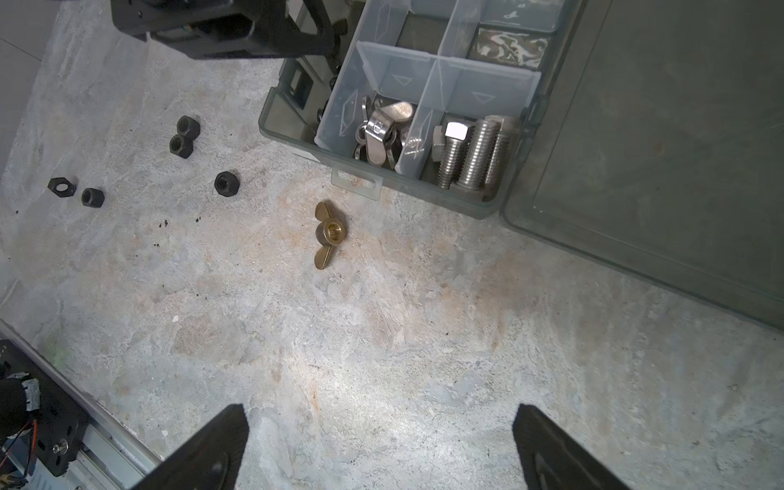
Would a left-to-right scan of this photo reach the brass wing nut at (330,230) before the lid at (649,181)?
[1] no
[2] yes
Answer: [2]
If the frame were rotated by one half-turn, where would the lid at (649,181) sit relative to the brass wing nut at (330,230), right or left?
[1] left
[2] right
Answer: [1]
